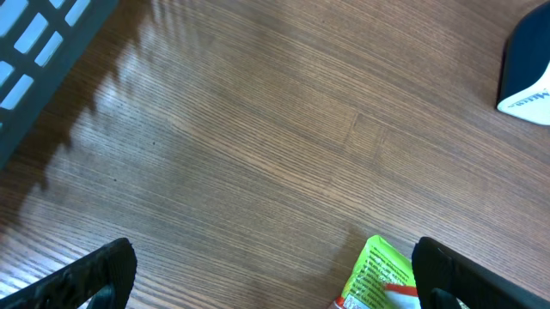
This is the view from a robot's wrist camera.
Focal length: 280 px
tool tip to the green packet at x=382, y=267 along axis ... 11 centimeters
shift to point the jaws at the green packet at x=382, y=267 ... 10 centimeters right, then 13 centimeters down
